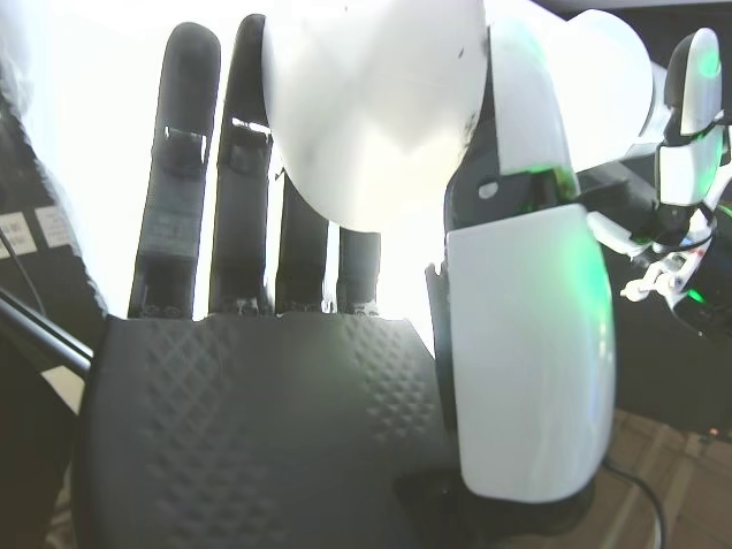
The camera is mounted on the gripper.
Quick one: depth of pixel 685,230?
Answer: Depth: 288 mm.
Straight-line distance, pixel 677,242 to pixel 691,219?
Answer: Just about 21 mm.
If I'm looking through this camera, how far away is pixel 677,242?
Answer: 294 mm or so.
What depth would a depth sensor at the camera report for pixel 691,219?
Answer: Approximately 285 mm.
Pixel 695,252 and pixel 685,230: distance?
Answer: roughly 22 mm
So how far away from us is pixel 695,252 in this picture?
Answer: About 290 mm from the camera.
